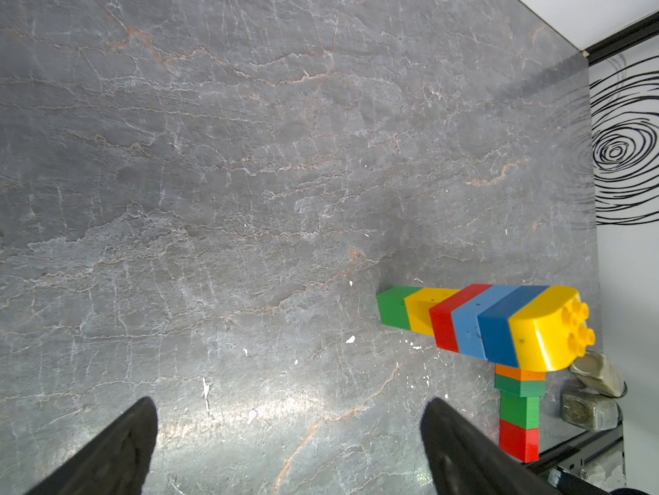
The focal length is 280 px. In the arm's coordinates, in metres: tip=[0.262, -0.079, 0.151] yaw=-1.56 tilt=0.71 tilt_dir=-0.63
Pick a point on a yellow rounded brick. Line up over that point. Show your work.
Yellow rounded brick: pixel (551, 334)
Going straight down, the gripper lands at: (211, 332)
Offset right in the image ≈ 0.170 m
Offset up in the image ≈ 0.009 m
Image right, in the arm's axes = (cos(yaw), sin(yaw)) = (cos(-1.56), sin(-1.56)) = (0.011, -1.000)
Image up, in the arm's axes = (-sin(yaw), cos(yaw)) = (1.000, 0.011)
Move = offset right · image right + offset up · image up = 0.170 · (0.011, -1.000) + 0.009 · (1.000, 0.011) = (0.011, -0.170) m
Goal = tip + move = (0.262, -0.079) + (0.011, -0.170) = (0.273, -0.249) m
Length of the move = √(0.011² + (-0.170)²) = 0.170 m
Lined up before moving (within 0.02 m)? 0.170 ≥ 0.02, so no
